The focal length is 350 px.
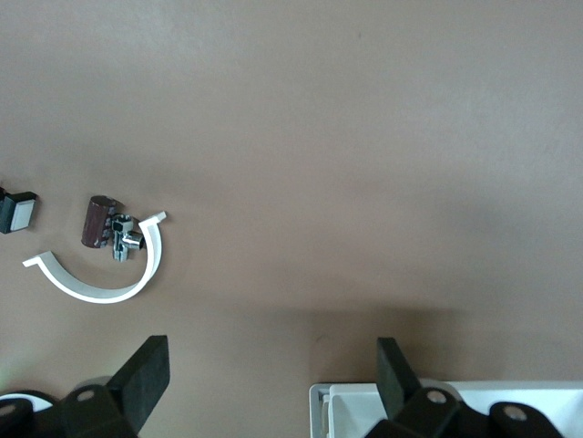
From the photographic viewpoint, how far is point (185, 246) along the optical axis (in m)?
0.46

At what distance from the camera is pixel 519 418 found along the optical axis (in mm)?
93

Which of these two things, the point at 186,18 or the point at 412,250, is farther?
the point at 412,250

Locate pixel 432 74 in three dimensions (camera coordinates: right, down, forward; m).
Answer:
(0.150, -0.161, 0.382)

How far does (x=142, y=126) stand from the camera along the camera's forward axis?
1.344 ft

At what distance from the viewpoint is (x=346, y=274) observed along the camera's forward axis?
1.521 feet

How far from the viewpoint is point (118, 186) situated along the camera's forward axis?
43.4cm

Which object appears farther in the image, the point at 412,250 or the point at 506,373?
the point at 506,373

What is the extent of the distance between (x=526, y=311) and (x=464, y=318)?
0.08 m

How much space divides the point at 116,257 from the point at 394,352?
1.352 ft

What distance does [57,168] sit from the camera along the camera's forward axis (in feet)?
1.41

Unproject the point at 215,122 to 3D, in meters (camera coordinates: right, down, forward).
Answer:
(-0.091, -0.115, 0.406)

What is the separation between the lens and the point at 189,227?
0.45 metres

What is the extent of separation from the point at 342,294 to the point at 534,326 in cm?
27.1

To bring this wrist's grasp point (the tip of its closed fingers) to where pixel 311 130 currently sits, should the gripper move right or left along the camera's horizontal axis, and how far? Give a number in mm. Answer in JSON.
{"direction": "right", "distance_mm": 31}

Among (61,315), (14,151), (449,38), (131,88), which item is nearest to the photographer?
(449,38)

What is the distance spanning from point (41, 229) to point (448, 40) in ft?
1.77

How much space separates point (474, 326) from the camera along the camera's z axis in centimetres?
48.5

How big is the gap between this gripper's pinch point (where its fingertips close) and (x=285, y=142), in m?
0.29

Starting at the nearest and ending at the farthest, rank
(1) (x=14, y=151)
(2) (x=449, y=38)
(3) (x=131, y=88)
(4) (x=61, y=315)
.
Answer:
(2) (x=449, y=38) < (3) (x=131, y=88) < (1) (x=14, y=151) < (4) (x=61, y=315)

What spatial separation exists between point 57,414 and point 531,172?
0.48 m

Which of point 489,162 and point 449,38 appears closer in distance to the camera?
point 449,38

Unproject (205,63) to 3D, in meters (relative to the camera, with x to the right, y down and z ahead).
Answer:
(-0.098, -0.175, 0.385)

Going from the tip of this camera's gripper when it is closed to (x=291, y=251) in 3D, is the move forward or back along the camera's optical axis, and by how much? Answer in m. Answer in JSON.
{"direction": "forward", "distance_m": 0.291}

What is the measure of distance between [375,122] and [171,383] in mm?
472

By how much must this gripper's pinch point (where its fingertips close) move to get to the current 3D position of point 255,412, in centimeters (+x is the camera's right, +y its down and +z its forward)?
(-5.0, 23.3, 38.2)

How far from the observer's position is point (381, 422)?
3.49 inches
